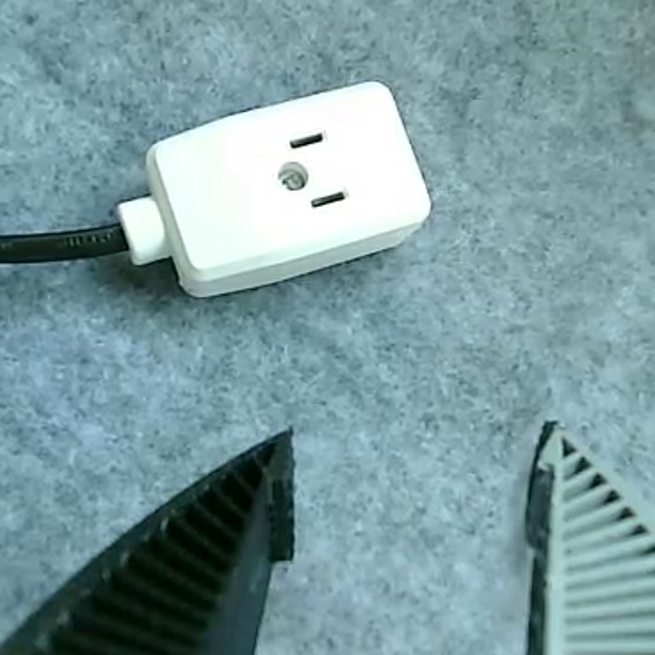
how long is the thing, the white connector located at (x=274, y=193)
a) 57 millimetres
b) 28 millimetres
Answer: a) 57 millimetres
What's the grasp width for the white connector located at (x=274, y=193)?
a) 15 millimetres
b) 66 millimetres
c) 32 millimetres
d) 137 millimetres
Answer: c) 32 millimetres
